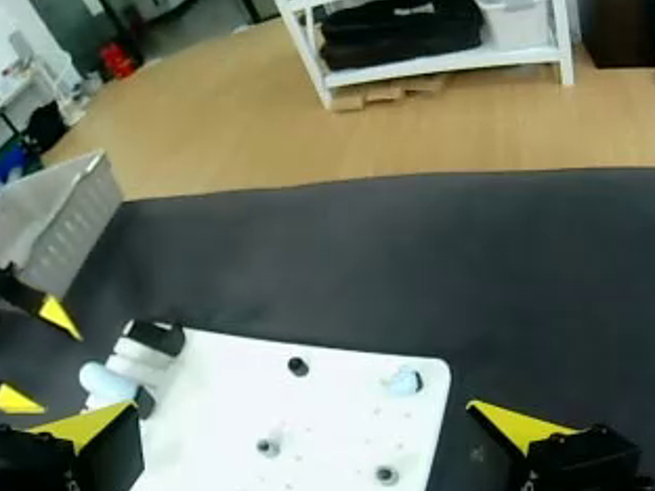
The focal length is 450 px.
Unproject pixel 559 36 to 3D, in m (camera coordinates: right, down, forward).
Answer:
(0.940, -0.850, 1.482)

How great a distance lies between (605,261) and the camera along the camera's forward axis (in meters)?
0.274

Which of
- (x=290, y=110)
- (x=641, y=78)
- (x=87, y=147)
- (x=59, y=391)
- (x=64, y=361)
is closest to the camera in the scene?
(x=59, y=391)

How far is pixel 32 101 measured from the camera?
12.362 ft

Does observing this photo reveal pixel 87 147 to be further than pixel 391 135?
Yes

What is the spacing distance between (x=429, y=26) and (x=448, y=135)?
0.518 meters

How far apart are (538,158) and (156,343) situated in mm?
1411

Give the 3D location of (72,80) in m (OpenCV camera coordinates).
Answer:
(-2.848, -1.872, 4.160)

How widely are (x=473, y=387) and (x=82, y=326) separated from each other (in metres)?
0.402

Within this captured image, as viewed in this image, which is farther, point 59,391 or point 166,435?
point 59,391

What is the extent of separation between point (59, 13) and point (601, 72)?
15.870 feet

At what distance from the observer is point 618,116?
1.373 metres

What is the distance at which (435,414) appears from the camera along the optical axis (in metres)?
0.247

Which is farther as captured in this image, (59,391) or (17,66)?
(17,66)

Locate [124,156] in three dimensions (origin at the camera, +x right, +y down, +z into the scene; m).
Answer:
(-1.346, -0.602, 2.712)

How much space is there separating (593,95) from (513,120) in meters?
0.387

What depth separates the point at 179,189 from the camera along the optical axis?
2105 mm

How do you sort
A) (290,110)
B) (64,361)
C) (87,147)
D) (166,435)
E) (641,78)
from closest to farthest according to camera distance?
(166,435) → (64,361) → (641,78) → (290,110) → (87,147)

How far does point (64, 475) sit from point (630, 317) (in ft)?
0.996

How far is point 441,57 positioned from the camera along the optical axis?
5.837ft

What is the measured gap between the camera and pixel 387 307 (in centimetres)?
32.0

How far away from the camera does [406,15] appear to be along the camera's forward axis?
174.3 centimetres

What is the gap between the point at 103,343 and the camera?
15.87 inches
